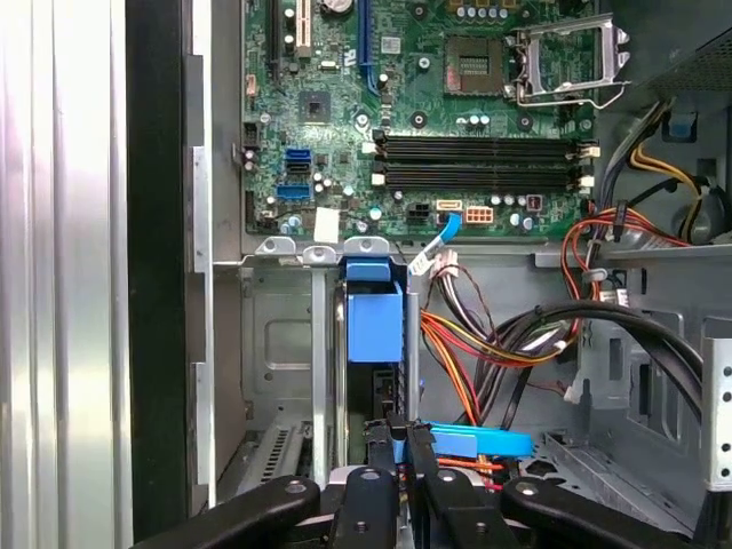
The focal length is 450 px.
- deeper of the spot at pixel (549,351) and the spot at pixel (167,49): The spot at pixel (549,351)
- the spot at pixel (598,108) range from camera: 30cm
- extra camera distance the spot at pixel (71,344) compared to the spot at pixel (208,411): 16cm
- estimated 3D distance, the spot at pixel (208,411) to the spot at pixel (71,344): 22cm
- the spot at pixel (167,49) distance from the spot at pixel (627,353): 29cm
